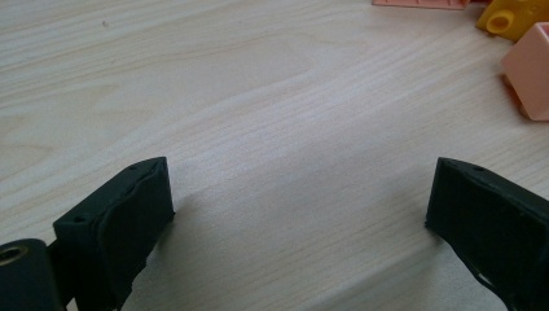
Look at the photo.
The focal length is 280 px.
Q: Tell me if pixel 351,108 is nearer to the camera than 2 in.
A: no
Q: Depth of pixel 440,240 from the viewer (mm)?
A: roughly 95 mm
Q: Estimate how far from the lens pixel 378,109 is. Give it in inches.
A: roughly 4.7 in
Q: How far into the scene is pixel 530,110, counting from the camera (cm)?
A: roughly 11.1 cm
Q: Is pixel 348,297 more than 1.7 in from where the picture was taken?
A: yes
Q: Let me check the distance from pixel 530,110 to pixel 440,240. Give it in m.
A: roughly 0.067 m
